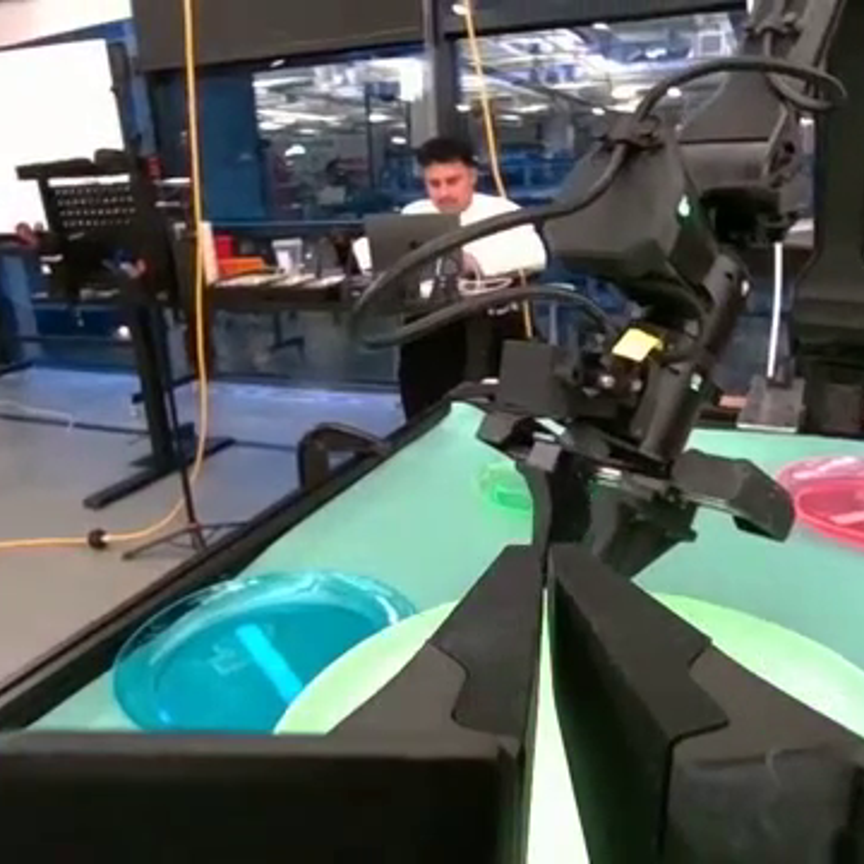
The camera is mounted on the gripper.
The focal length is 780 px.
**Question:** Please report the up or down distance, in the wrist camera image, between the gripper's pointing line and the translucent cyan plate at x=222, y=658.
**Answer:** Approximately 20.1 centimetres down.

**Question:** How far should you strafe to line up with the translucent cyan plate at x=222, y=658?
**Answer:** 14.4 centimetres left or so.

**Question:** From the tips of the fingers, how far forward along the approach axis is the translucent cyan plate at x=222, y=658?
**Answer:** Close to 25.9 centimetres.

